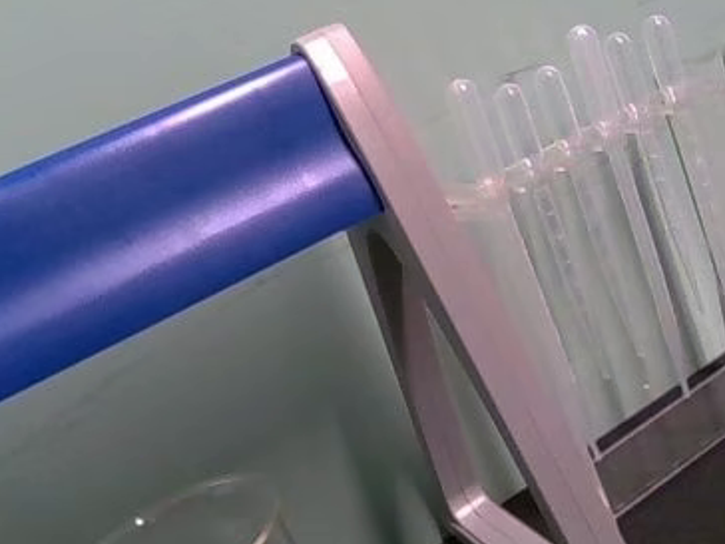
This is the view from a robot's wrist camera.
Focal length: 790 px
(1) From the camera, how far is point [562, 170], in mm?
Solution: 506 millimeters
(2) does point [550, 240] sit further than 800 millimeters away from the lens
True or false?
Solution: False
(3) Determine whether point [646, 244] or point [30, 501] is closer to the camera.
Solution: Point [30, 501]
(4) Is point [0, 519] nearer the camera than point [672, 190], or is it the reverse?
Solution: Point [0, 519]
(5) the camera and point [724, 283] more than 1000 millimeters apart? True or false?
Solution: False
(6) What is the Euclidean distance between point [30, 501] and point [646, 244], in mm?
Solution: 411 millimeters
